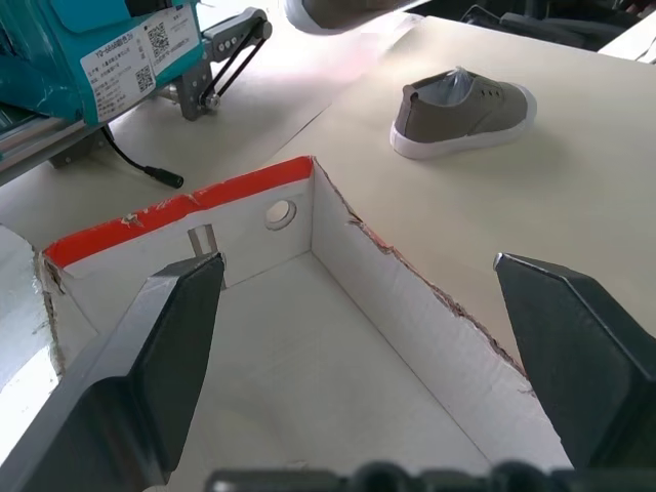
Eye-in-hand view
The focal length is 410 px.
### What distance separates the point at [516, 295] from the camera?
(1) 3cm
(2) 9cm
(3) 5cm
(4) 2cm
2

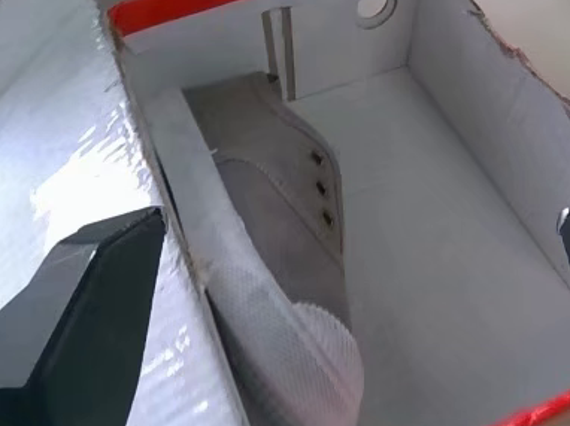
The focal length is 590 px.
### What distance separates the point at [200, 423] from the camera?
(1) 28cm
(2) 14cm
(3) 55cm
2

